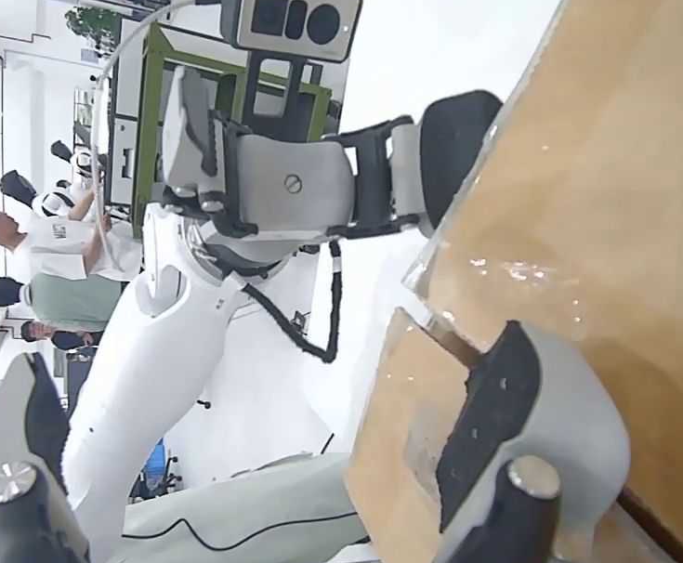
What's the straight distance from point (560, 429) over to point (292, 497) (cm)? Approx. 78.8 cm.
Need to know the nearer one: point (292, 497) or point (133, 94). Point (292, 497).
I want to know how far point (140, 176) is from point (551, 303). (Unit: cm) Approx. 168.3 cm.
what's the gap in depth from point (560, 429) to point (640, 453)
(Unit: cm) Approx. 2.5 cm.
